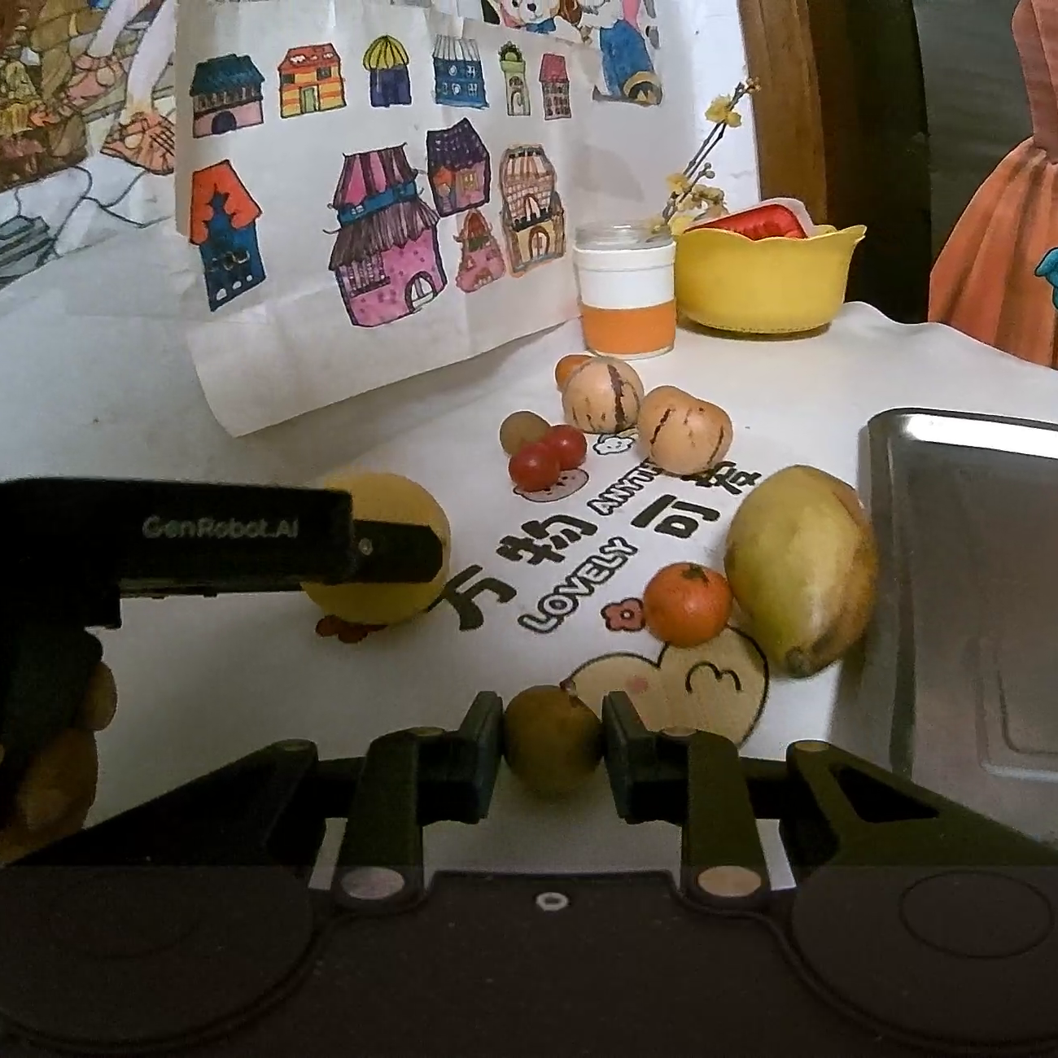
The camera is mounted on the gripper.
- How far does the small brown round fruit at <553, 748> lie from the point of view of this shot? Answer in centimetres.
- 11.8 centimetres
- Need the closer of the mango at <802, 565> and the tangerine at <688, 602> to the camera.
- the mango
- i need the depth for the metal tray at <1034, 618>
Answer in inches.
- 7.0 inches
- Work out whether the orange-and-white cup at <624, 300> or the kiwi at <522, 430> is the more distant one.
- the orange-and-white cup
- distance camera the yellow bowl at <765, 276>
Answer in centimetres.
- 43.6 centimetres
